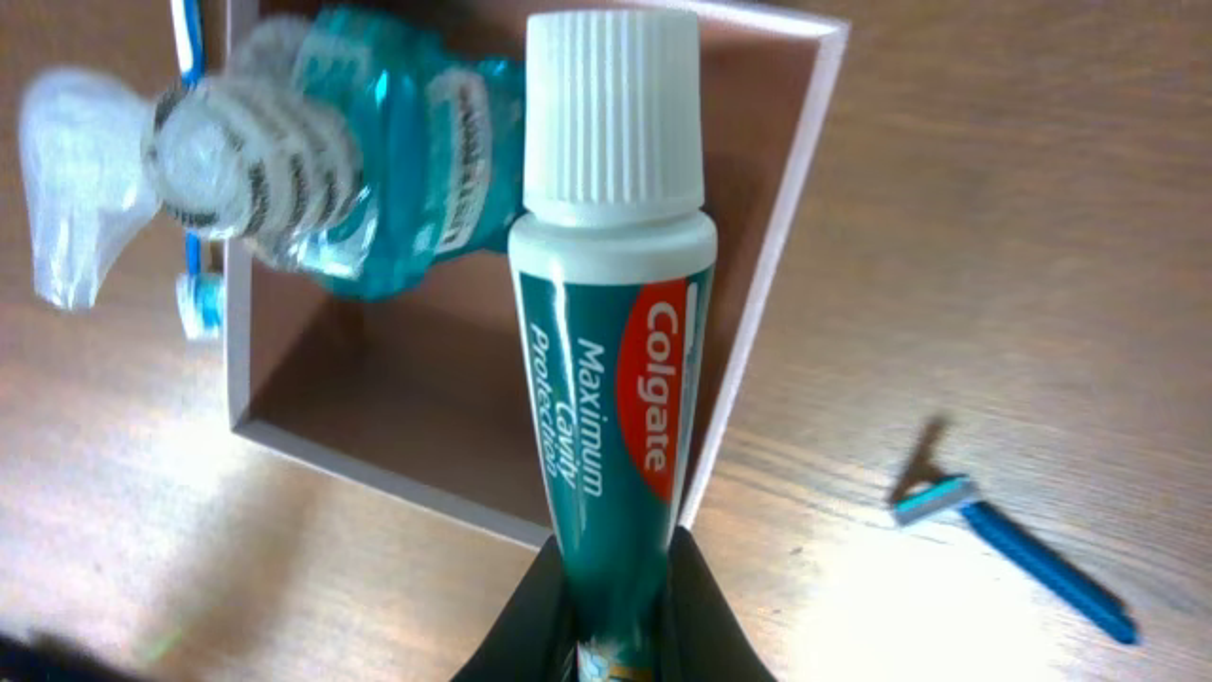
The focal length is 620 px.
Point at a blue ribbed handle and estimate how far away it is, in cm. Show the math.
Location: (1025, 550)
Opposite edges: (966, 505), (1137, 635)
Size in pixels = sqrt((1137 - 966)^2 + (635 - 505)^2) = 215 px
Real size: about 9.0 cm
Distance from the camera = focal length * real size / size in pixels = 620 * 9.0 / 215 = 26.0 cm
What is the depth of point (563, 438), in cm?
7.1
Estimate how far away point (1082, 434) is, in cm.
25.9
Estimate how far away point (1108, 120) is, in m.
0.227
